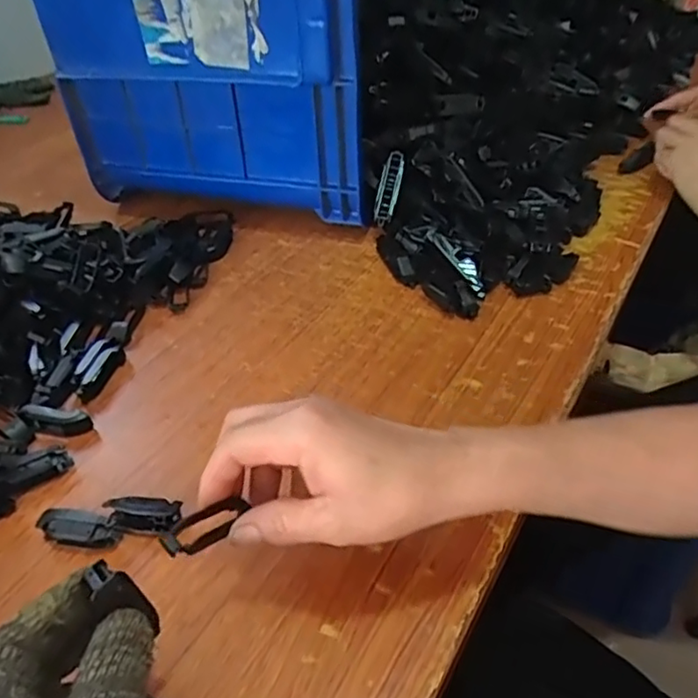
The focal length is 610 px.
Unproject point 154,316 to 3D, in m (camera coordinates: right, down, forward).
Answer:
(-0.174, -0.029, 0.553)

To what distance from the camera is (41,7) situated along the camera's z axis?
564mm

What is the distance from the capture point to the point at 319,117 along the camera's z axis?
55.7 centimetres

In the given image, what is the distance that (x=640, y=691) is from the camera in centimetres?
49.8

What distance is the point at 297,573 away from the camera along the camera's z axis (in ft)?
1.172

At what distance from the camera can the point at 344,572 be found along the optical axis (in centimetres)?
35.8

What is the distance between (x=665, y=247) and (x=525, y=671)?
25.69 inches

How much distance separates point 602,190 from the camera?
675 millimetres

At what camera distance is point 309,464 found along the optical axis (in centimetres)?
30.4

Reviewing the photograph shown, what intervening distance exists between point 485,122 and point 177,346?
40.2 centimetres

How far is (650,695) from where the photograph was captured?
19.48 inches

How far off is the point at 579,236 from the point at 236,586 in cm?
47.1

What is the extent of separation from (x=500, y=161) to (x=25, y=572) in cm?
53.7

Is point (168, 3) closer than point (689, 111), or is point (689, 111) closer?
point (168, 3)

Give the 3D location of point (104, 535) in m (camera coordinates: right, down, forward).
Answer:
(-0.148, 0.113, 0.374)

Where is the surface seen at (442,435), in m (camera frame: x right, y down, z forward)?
(0.050, 0.046, 0.323)

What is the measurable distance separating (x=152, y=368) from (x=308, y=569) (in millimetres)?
230

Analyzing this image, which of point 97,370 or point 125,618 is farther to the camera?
point 97,370

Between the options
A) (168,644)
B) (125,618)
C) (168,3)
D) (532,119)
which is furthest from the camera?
(532,119)

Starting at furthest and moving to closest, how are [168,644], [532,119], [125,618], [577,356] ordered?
1. [532,119]
2. [577,356]
3. [168,644]
4. [125,618]

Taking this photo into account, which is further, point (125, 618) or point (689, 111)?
point (689, 111)

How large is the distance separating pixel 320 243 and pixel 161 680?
429 millimetres

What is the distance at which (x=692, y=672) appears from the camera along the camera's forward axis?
0.845 m
